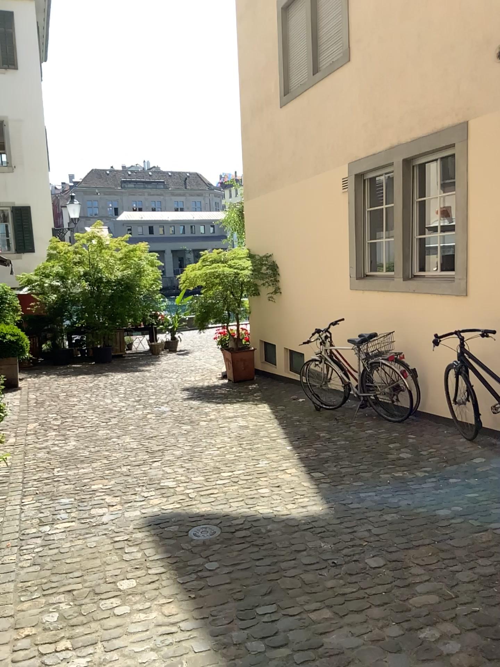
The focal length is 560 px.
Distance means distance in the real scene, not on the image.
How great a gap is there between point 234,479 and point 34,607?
1.81 m

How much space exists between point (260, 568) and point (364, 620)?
2.05 ft

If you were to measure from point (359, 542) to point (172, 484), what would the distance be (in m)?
1.53

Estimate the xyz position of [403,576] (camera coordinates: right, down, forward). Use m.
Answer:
(0.72, 1.15, 2.62)

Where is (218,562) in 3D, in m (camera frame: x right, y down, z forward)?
(-0.16, 1.17, 2.81)

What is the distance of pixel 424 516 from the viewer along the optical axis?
333cm

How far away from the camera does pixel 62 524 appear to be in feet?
11.2

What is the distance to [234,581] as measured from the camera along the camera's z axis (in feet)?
8.64

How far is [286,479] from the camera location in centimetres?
407

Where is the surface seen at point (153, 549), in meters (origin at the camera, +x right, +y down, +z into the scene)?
(-0.52, 1.17, 2.99)

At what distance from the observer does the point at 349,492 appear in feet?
12.4

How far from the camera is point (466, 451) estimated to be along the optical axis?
15.2 feet

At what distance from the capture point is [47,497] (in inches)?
152

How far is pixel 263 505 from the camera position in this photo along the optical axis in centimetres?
357

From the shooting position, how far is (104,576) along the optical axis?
274 cm
